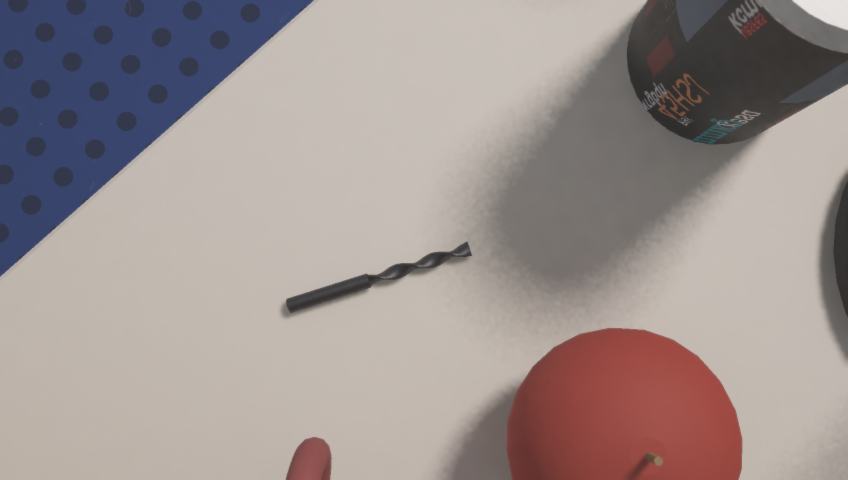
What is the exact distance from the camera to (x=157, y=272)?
1.128ft

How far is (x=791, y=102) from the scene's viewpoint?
28.6 centimetres

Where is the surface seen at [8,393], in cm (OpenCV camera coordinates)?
(-15.0, 5.5, 33.8)

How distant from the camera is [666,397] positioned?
10.95 inches

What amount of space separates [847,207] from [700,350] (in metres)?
0.07

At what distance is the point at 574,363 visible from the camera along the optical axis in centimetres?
29.1

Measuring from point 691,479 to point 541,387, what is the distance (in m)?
0.05

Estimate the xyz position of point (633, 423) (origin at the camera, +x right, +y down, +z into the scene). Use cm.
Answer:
(6.1, 5.4, 27.5)

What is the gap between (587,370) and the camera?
0.939ft

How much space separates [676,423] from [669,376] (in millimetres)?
14

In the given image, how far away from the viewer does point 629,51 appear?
1.139 ft

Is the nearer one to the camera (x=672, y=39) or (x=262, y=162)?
(x=672, y=39)

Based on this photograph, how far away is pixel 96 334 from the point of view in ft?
1.12

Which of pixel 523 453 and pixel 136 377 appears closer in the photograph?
pixel 523 453

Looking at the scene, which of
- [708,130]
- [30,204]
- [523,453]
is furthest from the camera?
[30,204]

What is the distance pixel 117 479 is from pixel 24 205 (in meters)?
0.95

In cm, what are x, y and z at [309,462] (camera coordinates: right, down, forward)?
(-3.2, 6.2, 26.3)

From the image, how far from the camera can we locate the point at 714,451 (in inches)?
10.96

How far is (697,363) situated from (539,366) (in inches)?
1.94

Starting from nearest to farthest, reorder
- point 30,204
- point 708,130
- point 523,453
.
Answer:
point 523,453
point 708,130
point 30,204

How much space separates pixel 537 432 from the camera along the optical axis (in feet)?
0.94

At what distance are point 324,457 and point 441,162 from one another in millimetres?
126
